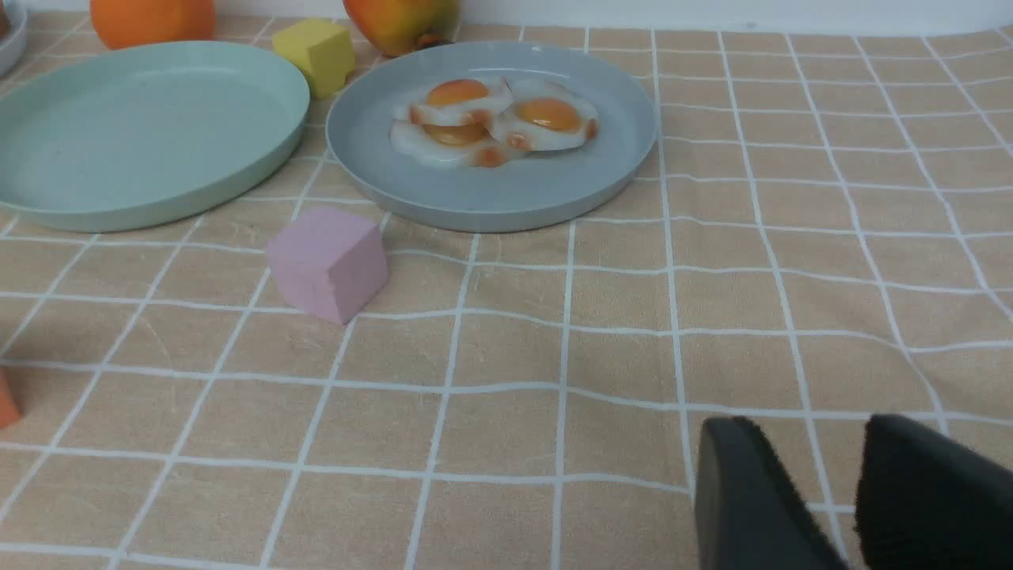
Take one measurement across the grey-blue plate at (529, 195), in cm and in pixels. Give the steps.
Real size ≈ 18.7 cm
Edge pixels: (327, 137), (657, 137)
Size in pixels = 657 − 327 = 330 px
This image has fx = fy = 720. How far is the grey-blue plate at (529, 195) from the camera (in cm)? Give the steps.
Depth = focal length × real size / size in pixels = 720 × 18.7 / 330 = 40.8 cm
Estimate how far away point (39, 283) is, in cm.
33.9
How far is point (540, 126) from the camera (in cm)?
41.3
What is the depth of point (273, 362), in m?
0.30
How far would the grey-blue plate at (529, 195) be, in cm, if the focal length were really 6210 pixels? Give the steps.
Depth = focal length × real size / size in pixels = 6210 × 18.7 / 330 = 351.9 cm
